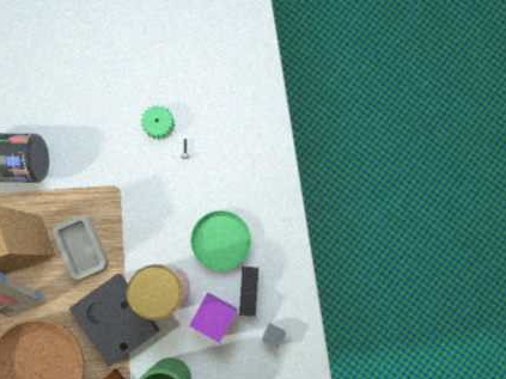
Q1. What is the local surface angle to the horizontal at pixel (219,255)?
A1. 0°

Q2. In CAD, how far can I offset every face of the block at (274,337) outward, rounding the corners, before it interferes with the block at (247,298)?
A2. 24 mm

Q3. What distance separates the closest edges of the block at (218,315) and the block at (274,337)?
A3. 55 mm

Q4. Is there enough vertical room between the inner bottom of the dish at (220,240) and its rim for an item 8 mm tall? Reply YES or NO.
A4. YES

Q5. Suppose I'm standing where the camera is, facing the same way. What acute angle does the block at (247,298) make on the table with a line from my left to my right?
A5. 87°

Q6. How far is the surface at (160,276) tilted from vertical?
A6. 89°

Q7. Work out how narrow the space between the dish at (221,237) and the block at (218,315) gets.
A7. 36 mm

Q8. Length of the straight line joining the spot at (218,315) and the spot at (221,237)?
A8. 127 mm

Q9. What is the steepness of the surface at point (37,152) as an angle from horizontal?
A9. 90°

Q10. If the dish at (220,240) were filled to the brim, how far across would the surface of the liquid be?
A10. 91 mm

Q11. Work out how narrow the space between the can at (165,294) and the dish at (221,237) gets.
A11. 28 mm

